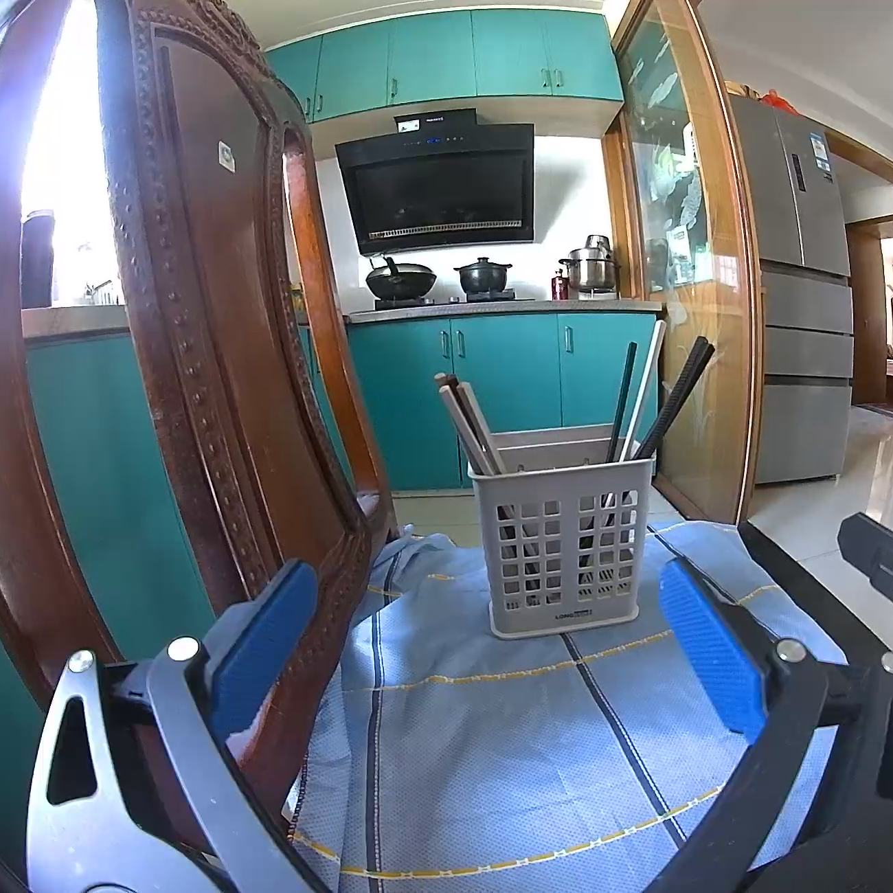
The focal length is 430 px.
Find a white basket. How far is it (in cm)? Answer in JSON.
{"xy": [564, 522], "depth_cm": 31.2}
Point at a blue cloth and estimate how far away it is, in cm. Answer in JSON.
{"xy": [468, 761], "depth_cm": 23.1}
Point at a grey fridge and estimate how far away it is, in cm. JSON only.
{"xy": [797, 196], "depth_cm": 127.5}
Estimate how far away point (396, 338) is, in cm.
158.0
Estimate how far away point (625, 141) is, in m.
1.614
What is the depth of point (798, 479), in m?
1.631
